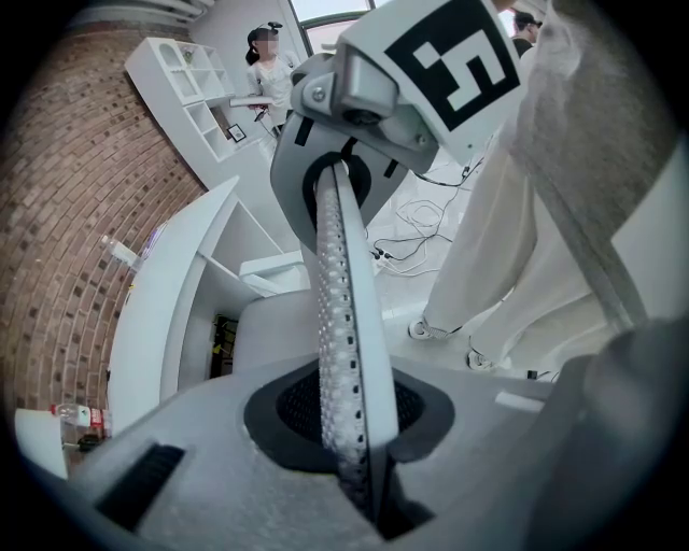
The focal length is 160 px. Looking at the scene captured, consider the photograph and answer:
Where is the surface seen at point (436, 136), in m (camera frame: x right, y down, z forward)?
(0.058, -0.086, 0.078)

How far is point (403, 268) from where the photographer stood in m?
1.006

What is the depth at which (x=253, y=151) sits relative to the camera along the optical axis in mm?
904

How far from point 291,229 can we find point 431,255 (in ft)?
3.873

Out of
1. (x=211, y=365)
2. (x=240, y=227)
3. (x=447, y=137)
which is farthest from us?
(x=211, y=365)

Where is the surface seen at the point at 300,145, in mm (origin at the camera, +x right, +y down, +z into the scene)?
(-26, -73, 79)

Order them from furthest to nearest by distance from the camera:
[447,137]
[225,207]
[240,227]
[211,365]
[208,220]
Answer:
[211,365]
[240,227]
[225,207]
[208,220]
[447,137]

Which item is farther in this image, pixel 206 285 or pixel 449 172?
pixel 449 172

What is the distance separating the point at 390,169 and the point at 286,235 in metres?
1.443

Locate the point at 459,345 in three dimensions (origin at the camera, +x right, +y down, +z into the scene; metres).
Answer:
(0.584, 0.387, 0.692)

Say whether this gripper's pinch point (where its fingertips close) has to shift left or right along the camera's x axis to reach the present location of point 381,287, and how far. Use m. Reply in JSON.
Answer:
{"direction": "right", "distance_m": 0.214}

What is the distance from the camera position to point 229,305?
2.488ft

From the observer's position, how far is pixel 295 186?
0.314ft

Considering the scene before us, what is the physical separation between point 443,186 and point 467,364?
1.479 meters

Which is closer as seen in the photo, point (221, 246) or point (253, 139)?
point (221, 246)

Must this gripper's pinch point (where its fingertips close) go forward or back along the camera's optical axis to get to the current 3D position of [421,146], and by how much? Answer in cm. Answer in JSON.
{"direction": "back", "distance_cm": 2.4}

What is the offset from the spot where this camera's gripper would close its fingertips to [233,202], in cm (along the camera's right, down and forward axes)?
(-46.3, -33.0, 44.8)

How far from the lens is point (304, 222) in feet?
0.376

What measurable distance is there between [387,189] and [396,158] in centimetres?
2.4

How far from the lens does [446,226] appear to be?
1.085 metres

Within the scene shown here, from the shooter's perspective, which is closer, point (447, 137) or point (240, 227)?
point (447, 137)

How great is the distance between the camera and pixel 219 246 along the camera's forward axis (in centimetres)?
77.8

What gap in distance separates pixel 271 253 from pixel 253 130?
1.781m

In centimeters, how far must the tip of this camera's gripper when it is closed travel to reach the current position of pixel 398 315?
83.3

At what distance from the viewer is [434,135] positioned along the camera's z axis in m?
0.080

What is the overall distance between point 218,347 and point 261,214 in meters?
1.161

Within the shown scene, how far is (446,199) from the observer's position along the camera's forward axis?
4.011 ft
